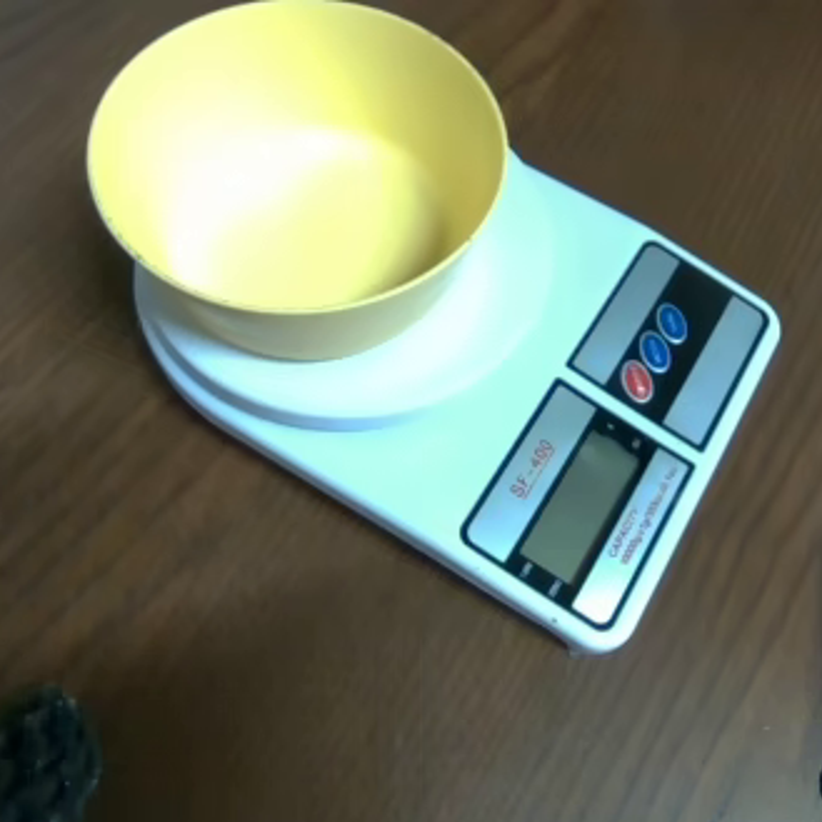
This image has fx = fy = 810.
<question>If this photo were flipped vertically, which side would the display be on, left or right?</question>
<answer>Right</answer>
<question>To tow the display toward the nearer side edge of the picture, do you pull it right?</question>
<answer>Yes</answer>
